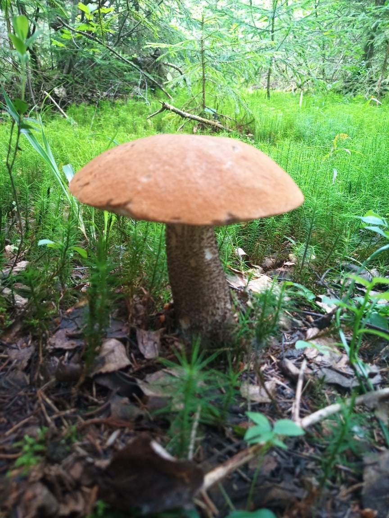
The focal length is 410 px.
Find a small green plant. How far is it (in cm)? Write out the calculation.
Position in the image: (98, 299)
Opposite edges: (87, 368), (103, 236)
Size in pixels = sqrt((103 - 87)^2 + (368 - 236)^2) = 133 px
True size ≈ 8.4 cm
Distance = focal length * true size / size in pixels = 410 * 8.4 / 133 = 25.9 cm
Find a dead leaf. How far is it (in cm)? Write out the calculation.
Position in the image: (149, 479)
Opposite edges: (99, 477), (201, 480)
Size in pixels = sqrt((201 - 99)^2 + (480 - 477)^2) = 102 px
True size ≈ 4.8 cm
Distance = focal length * true size / size in pixels = 410 * 4.8 / 102 = 19.3 cm
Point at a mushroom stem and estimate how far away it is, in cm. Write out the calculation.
Position in the image: (198, 282)
Opposite edges: (184, 225), (212, 341)
Size in pixels = sqrt((212 - 184)^2 + (341 - 225)^2) = 119 px
True size ≈ 8.4 cm
Distance = focal length * true size / size in pixels = 410 * 8.4 / 119 = 28.9 cm
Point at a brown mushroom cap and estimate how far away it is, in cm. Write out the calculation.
Position in the image: (187, 181)
Opposite edges: (74, 177), (300, 190)
Size in pixels = sqrt((300 - 74)^2 + (190 - 177)^2) = 226 px
True size ≈ 12.4 cm
Distance = focal length * true size / size in pixels = 410 * 12.4 / 226 = 22.5 cm
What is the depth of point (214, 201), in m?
0.213
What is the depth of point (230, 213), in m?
0.214
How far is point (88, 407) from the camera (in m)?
0.245
